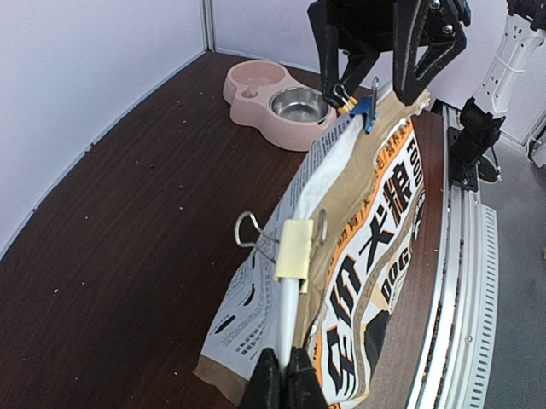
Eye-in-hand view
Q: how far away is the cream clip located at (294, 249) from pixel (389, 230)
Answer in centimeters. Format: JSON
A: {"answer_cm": 12.5}
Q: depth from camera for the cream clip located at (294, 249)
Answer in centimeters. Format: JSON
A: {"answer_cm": 10.1}
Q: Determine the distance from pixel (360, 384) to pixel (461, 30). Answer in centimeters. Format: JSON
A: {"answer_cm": 23.4}
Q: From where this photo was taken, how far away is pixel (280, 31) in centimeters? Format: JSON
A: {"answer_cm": 70.3}
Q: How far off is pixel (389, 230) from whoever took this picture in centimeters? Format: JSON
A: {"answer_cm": 20.1}
